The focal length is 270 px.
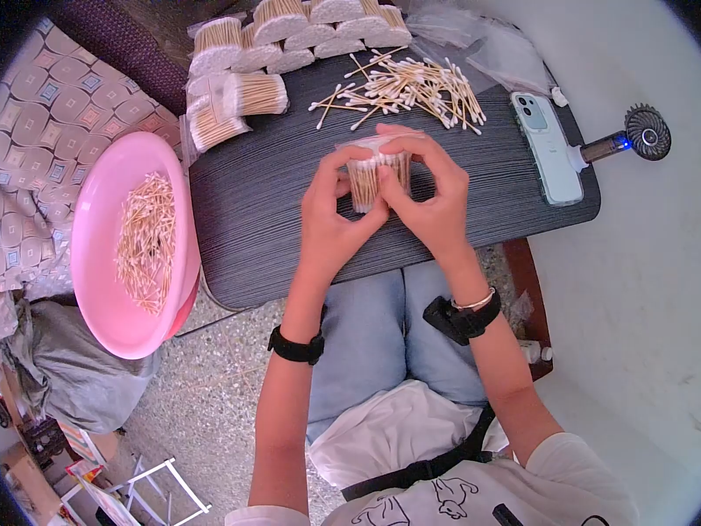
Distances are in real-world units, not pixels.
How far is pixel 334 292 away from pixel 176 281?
20.0 cm

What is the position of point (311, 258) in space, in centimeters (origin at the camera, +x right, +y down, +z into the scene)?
(-3.7, -0.5, 25.2)

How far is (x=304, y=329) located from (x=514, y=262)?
0.716 metres

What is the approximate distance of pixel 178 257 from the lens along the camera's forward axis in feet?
0.881

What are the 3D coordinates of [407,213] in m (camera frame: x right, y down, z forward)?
(0.049, -0.043, 0.225)

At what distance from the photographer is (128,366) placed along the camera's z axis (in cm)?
63.5

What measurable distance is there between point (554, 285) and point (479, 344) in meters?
0.413

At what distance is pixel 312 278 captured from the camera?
25.7cm

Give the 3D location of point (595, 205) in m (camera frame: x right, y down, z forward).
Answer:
(0.363, -0.093, 0.267)

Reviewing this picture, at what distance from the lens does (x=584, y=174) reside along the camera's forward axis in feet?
0.852

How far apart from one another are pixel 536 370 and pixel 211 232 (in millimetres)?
881

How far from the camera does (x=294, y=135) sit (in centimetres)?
29.7

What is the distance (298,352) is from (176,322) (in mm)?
260

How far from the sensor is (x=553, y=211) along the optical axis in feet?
0.896

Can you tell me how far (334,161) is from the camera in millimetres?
210

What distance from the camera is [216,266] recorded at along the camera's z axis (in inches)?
12.39

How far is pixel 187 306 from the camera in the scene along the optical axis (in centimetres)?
38.2
